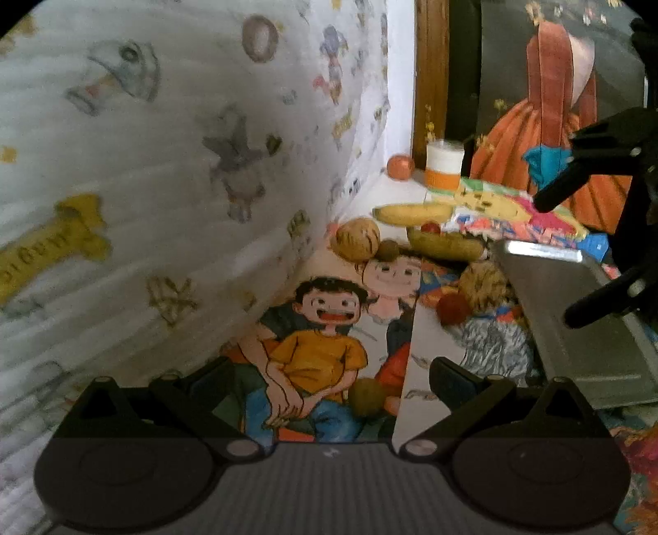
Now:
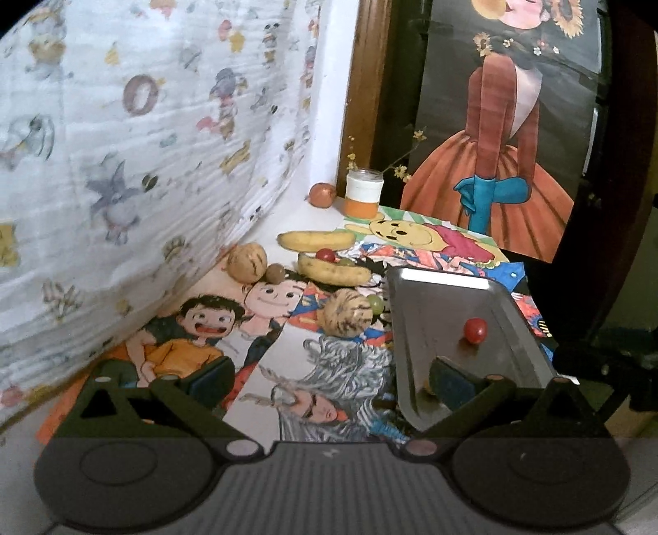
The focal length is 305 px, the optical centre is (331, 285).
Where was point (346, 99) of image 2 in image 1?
[415, 68]
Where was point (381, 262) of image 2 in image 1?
[480, 235]
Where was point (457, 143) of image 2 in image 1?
[522, 111]
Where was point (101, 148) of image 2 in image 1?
[219, 97]
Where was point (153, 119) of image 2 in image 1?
[274, 69]
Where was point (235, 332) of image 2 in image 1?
[365, 317]
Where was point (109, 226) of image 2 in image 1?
[231, 198]
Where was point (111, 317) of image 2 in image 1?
[234, 314]
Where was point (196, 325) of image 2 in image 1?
[319, 312]
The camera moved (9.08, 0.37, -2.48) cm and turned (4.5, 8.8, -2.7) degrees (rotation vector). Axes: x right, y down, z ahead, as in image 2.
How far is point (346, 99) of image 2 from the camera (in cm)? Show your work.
Same point in image 1: (415, 68)
Lens distortion: too large to triangulate
Depth ≈ 64.9 cm
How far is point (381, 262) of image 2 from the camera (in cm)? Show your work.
Same point in image 1: (480, 235)
Lens distortion: too large to triangulate
Depth ≈ 51.3 cm
